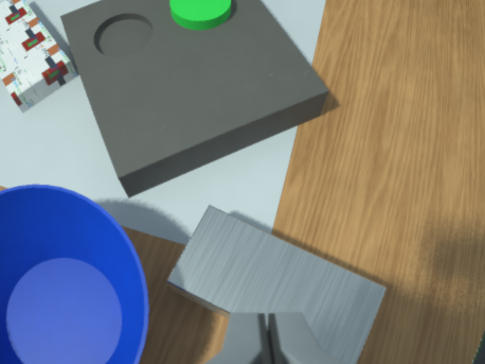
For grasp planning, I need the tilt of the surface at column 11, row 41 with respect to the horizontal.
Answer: 0 degrees
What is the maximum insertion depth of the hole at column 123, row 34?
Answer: 8 millimetres
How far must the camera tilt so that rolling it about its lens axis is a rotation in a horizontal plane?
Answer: 24 degrees
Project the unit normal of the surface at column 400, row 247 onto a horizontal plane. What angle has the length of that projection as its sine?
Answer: 0 degrees
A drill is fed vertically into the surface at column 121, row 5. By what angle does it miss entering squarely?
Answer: 0 degrees
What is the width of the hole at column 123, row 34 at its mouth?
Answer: 54 millimetres
